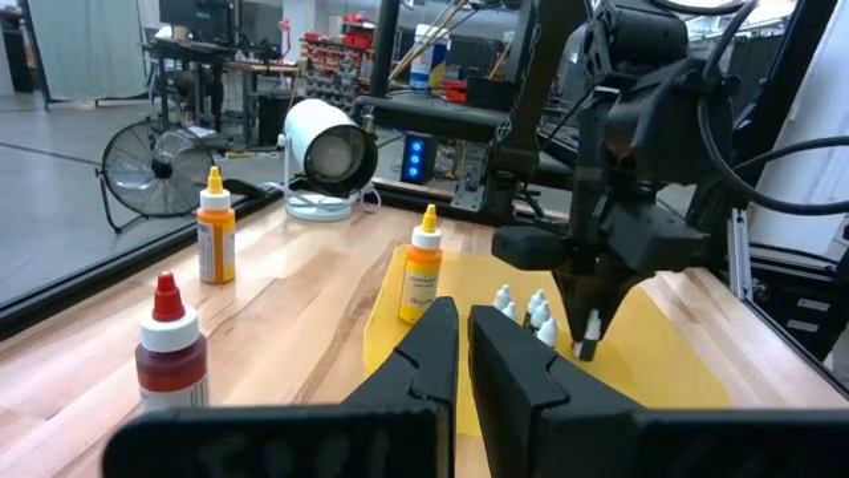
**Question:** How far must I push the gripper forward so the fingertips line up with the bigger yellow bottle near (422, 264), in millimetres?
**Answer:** 285

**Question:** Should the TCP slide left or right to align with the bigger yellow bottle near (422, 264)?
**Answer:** left

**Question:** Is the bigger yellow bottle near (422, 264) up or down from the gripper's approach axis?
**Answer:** down

